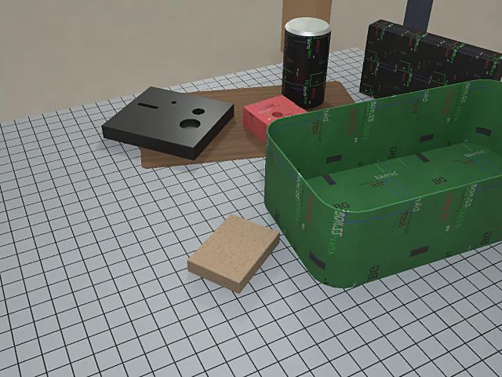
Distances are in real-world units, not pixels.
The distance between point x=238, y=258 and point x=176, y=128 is 10.2 inches.
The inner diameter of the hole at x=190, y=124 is 1.1 inches.
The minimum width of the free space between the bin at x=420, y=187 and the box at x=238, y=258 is 0.4 inches.
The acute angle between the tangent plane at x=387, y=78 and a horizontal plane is 90 degrees.
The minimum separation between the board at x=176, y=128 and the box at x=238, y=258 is 5.4 inches.
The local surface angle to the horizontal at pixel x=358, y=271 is 90 degrees.
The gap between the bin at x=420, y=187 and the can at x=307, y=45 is 6.0 inches.
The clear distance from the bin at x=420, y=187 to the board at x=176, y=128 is 4.5 inches.
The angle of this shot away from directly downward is 53 degrees.
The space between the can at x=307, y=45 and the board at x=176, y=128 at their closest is 3.2 inches.
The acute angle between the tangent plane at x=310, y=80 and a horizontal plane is 90 degrees.
